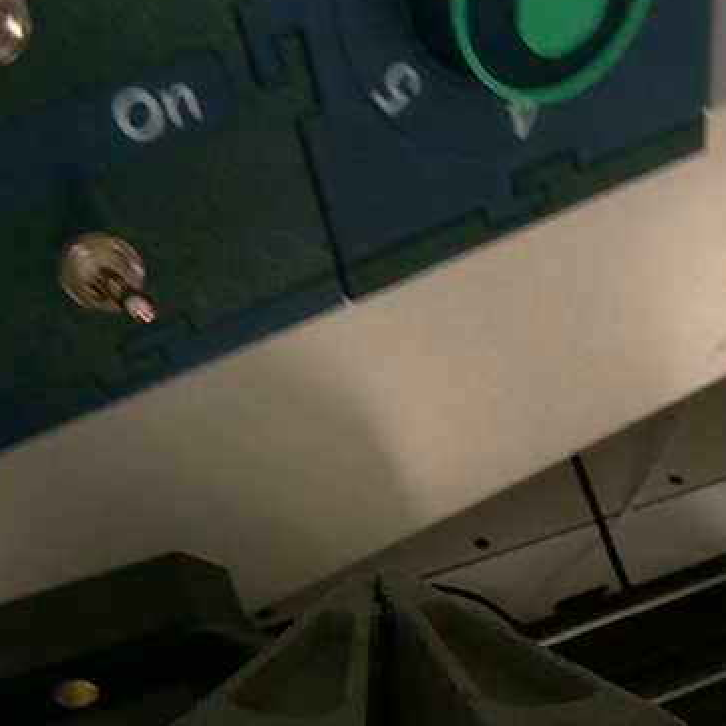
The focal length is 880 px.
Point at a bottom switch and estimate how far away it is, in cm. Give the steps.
Pixel: (101, 276)
Edges: (60, 260), (143, 284)
Apparent span = √((143 − 60)² + (284 − 260)²) = 86 px
Real span ≈ 1.8 cm
Distance = focal length × real span / apparent span = 880 × 1.8 / 86 = 18.4 cm
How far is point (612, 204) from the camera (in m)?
0.33
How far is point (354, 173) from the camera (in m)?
0.19
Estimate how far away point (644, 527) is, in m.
0.57
